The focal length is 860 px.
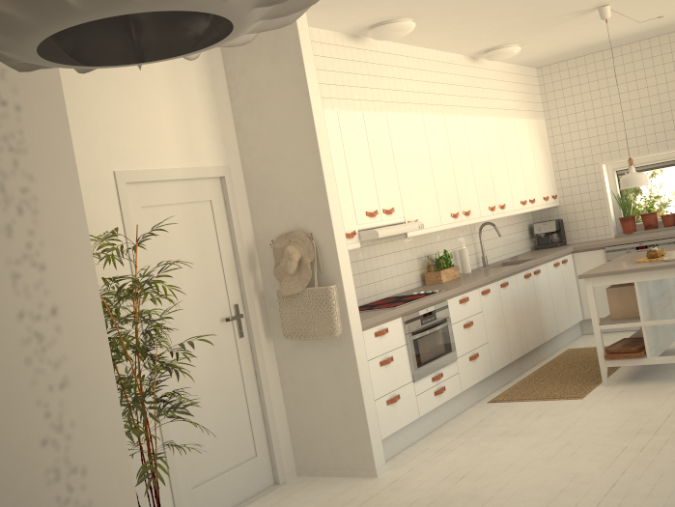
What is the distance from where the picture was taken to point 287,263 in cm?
521

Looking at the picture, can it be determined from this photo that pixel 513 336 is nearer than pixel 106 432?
No

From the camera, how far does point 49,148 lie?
2.10 meters

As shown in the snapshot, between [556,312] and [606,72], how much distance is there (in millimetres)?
2678

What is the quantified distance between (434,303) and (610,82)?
4.14 metres

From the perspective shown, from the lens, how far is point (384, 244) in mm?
6844

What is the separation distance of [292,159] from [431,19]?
1.74 meters

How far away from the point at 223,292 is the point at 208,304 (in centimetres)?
16

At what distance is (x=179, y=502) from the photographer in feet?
15.2

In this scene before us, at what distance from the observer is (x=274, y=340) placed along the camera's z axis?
550cm

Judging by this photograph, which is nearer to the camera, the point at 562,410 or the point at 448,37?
the point at 562,410

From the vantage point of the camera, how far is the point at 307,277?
5210 millimetres

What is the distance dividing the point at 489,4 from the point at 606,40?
2.86 m

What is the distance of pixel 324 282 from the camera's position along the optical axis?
5234 mm

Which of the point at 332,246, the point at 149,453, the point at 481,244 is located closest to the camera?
the point at 149,453

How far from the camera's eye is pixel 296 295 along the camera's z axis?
5.26 m

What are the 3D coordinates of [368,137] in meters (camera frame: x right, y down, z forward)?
(0.22, -0.84, 6.19)

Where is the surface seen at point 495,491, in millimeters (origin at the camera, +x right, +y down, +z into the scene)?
(842, 1263, 4570)

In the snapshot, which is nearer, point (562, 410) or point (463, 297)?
point (562, 410)

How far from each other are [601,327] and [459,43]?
2.65 meters

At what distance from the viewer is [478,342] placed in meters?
6.74

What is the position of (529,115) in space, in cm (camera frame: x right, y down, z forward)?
(203, -146, 906)

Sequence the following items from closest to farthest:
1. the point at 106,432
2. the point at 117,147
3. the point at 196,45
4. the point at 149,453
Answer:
the point at 196,45 → the point at 106,432 → the point at 149,453 → the point at 117,147
